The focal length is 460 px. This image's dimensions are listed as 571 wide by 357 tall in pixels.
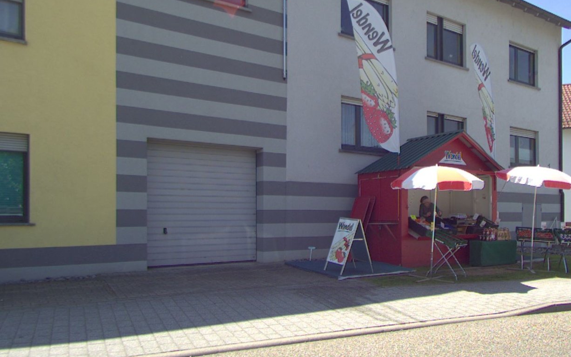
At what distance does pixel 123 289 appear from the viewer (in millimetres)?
6927

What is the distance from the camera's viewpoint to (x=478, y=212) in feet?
38.1

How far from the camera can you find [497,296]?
6792 millimetres

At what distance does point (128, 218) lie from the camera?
880 centimetres

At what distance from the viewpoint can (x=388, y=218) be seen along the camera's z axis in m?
9.90

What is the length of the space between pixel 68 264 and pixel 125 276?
1092 millimetres

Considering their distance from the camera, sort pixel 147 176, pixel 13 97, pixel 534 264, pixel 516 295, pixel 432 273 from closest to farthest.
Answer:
1. pixel 516 295
2. pixel 13 97
3. pixel 432 273
4. pixel 147 176
5. pixel 534 264

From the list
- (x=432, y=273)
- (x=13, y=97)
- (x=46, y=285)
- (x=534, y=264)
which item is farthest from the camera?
(x=534, y=264)

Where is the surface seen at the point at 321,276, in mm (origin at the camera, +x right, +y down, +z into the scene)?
(662, 1714, 8248)

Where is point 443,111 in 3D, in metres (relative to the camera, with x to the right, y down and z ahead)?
(4.71, -1.90, 13.47)

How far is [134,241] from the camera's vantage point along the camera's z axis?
8.83 meters

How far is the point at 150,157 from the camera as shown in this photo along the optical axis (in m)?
9.48

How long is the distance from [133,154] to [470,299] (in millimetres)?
6441

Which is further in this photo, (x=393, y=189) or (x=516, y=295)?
(x=393, y=189)

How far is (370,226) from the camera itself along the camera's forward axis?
10114mm

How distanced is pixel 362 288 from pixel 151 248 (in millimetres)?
4425

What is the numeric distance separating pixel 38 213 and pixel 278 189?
462 centimetres

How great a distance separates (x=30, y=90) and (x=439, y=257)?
28.4ft

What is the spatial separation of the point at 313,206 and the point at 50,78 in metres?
5.73

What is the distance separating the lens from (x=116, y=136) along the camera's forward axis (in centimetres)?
879

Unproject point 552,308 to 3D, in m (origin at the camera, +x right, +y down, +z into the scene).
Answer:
(3.90, 1.81, 6.29)

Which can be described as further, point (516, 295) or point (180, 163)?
point (180, 163)

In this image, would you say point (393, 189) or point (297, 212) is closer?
point (393, 189)
